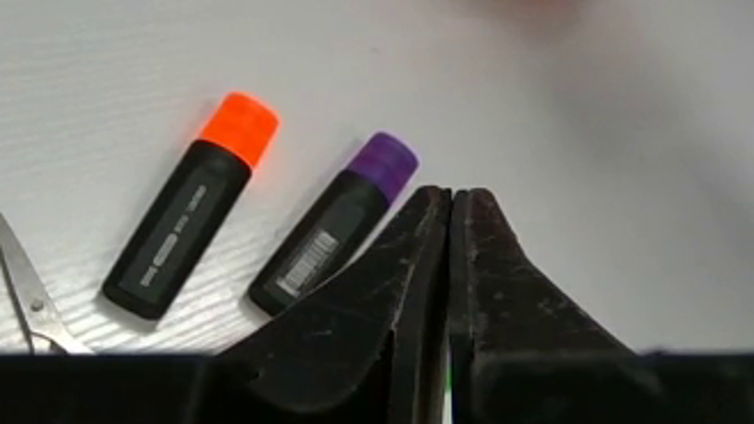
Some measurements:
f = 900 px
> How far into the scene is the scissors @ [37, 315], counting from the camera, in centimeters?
29.5 cm
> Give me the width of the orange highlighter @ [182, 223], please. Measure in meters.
0.025 m
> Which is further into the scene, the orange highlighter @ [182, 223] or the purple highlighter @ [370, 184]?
The purple highlighter
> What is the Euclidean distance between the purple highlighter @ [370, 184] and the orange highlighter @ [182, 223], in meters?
0.085 m
